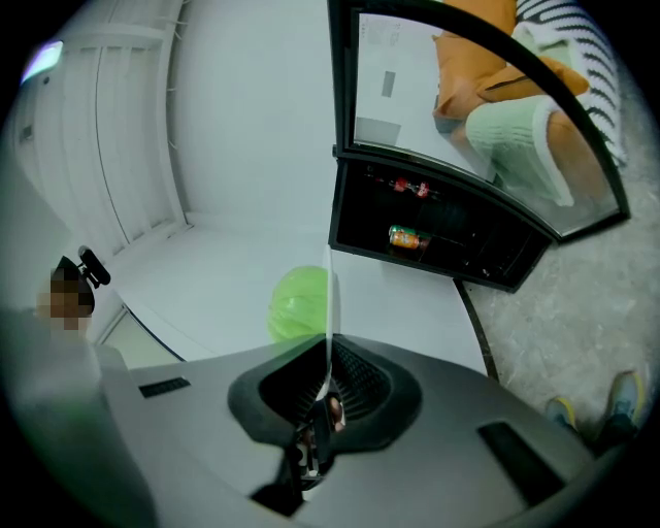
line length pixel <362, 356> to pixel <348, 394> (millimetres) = 39
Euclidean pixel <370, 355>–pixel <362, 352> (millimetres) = 6
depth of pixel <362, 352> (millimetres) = 77
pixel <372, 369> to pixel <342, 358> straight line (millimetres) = 28
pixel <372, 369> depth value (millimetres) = 63
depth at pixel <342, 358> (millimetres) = 87
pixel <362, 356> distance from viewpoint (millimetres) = 72
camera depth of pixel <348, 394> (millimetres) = 82
